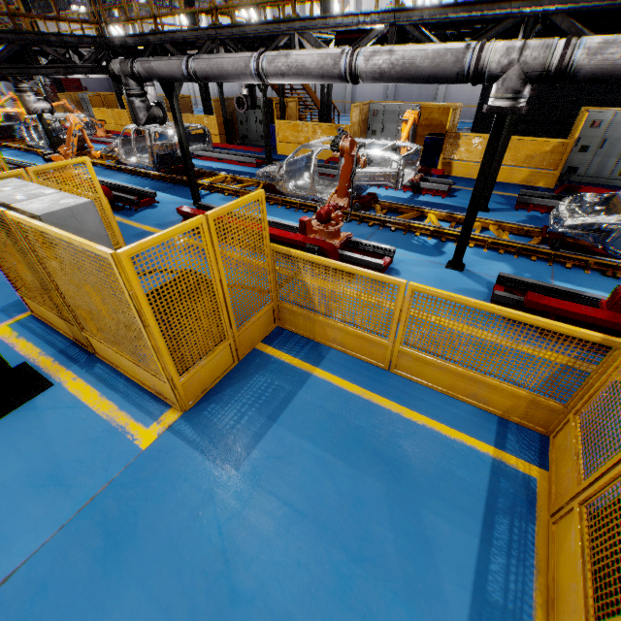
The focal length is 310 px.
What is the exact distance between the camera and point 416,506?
10.1ft

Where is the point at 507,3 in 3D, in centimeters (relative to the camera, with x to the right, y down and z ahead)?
(277, -431, 436)

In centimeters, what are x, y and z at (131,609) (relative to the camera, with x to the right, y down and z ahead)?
(-145, 243, 252)

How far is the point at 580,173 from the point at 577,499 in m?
13.4

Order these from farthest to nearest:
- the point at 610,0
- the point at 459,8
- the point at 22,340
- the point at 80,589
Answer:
the point at 22,340 → the point at 459,8 → the point at 610,0 → the point at 80,589

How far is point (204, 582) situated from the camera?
2648 millimetres

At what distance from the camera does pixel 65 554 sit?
2816 millimetres

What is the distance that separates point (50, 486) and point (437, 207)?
10529 mm

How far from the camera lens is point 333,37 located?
6.98 m

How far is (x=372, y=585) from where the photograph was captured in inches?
103

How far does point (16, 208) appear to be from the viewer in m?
3.68

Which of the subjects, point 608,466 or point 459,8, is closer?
point 608,466

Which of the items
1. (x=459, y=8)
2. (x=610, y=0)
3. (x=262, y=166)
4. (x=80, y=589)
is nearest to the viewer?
(x=80, y=589)

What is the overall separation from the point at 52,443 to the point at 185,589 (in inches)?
93.4

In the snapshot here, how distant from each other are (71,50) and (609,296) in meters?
14.6

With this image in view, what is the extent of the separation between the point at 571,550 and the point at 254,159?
14.5m

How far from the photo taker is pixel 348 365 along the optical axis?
456 centimetres

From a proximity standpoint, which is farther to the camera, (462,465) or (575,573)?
(462,465)

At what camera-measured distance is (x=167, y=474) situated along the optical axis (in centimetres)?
336

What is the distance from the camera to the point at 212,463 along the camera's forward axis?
345 cm

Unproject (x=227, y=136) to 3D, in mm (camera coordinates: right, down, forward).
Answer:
(-4680, -9825, 17516)

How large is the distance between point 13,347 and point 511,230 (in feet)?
35.0

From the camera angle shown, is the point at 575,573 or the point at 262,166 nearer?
the point at 575,573
